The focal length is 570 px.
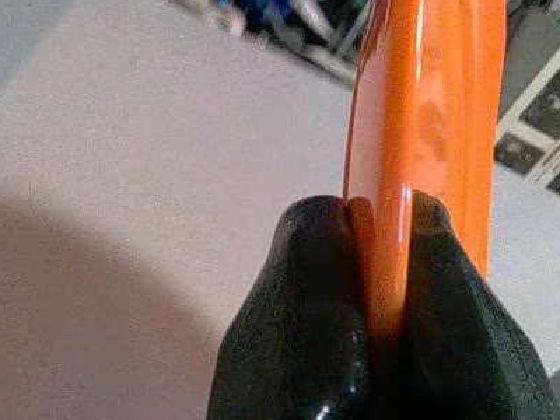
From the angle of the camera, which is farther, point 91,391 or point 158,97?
point 158,97

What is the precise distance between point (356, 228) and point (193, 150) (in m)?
0.343

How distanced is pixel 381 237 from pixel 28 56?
1.268ft

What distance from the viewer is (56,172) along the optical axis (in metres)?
0.320

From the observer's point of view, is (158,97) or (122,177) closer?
(122,177)

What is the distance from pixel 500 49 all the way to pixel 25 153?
253 mm

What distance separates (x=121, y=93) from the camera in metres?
0.416

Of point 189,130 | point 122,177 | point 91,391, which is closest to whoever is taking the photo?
point 91,391

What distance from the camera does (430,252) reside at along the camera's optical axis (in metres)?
0.068

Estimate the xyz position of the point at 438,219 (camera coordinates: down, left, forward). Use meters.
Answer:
(0.001, -0.021, 0.074)

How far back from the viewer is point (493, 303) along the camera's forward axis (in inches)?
2.51

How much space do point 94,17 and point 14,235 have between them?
272 mm

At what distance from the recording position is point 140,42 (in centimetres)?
48.9

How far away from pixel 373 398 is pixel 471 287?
0.016 m

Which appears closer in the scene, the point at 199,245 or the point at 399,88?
the point at 399,88

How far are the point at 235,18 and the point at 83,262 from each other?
46.1 cm

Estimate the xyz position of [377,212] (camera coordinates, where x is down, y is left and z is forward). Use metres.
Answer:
(0.000, -0.011, 0.067)

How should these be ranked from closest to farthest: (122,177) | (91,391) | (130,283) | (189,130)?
(91,391) < (130,283) < (122,177) < (189,130)

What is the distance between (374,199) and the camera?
6.9 centimetres

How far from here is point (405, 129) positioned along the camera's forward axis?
6.7 cm

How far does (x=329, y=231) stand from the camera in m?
0.074

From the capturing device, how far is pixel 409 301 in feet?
0.212

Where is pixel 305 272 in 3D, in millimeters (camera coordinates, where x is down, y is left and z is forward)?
(7, -3, 67)
